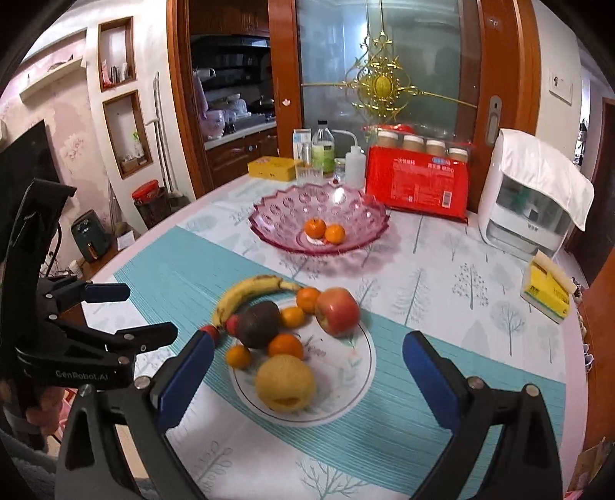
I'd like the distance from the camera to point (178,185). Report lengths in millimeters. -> Roughly 1474 millimeters.
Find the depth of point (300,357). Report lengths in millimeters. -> I'd say 285 millimeters.
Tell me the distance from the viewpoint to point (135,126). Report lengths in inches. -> Somewhere near 45.4 inches.
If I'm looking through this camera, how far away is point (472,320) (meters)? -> The camera is 0.324 meters from point (472,320).
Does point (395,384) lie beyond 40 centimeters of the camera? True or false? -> False
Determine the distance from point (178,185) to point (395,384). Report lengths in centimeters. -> Estimated: 177.5 centimeters.
